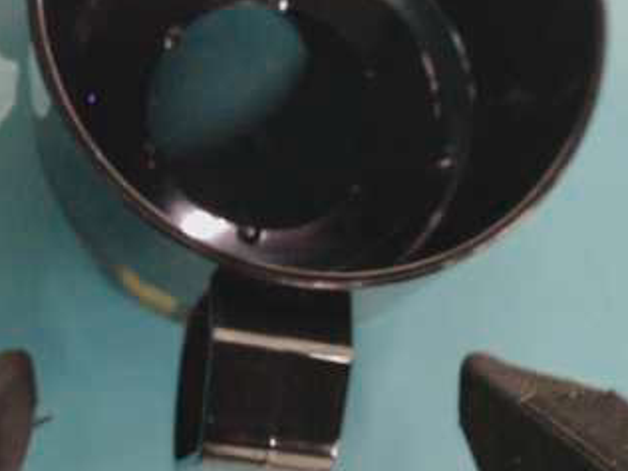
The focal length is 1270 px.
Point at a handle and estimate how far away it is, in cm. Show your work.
Position in the image: (265, 388)
Endpoints: (253, 463), (276, 285)
Apparent size = √((276 − 253)² + (463 − 285)²) = 179 px
Actual size ≈ 2.2 cm
Distance = focal length × actual size ÷ apparent size = 1270 × 2.2 ÷ 179 = 15.6 cm
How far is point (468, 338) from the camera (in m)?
0.215
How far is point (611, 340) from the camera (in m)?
0.219
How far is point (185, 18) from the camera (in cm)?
21.0
